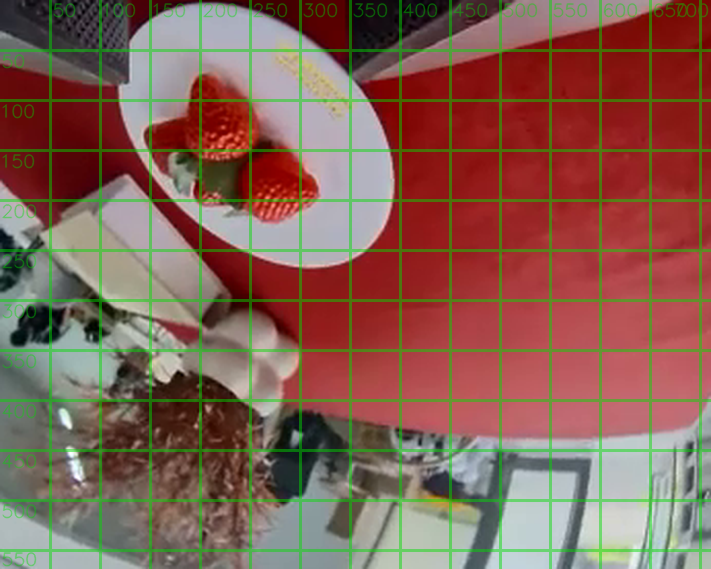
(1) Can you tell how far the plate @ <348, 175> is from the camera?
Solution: approx. 13 centimeters
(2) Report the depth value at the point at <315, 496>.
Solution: approx. 300 centimeters
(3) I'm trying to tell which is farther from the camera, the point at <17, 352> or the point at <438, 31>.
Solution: the point at <17, 352>
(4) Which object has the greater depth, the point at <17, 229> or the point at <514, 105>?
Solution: the point at <17, 229>
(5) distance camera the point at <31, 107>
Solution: approx. 14 centimeters
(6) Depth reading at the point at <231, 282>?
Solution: approx. 26 centimeters
